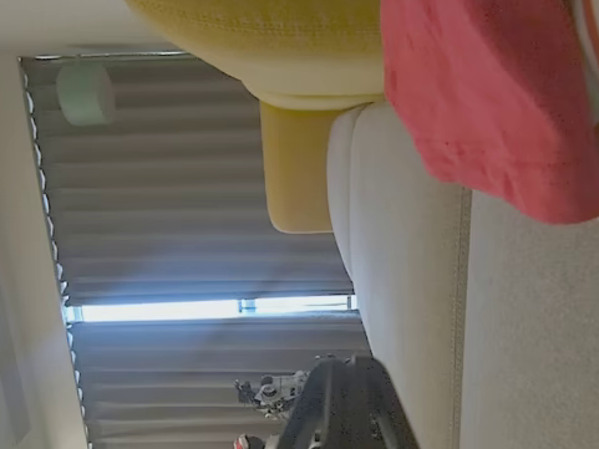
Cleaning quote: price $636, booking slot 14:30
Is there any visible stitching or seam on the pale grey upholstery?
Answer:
Yes, a stitched seam runs along the pale grey upholstery.
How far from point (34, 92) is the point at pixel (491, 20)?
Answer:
4.12 meters or so.
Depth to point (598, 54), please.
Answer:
Its depth is about 0.17 meters.
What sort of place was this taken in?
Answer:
Indoors, by a sofa and curtained window
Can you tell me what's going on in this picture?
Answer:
It's a sideways view of a pale grey sofa with a yellow cushioned part and a red cloth on it, with grey curtains behind and a dark gripper poking in at the edge.
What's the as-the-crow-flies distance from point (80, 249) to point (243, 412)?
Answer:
About 1.51 meters, straight-line.
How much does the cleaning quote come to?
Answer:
The cleaning quote comes to $636.
